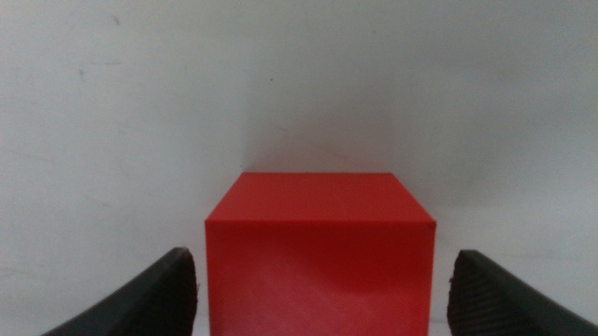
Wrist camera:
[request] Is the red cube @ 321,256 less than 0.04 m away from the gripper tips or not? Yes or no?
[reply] Yes
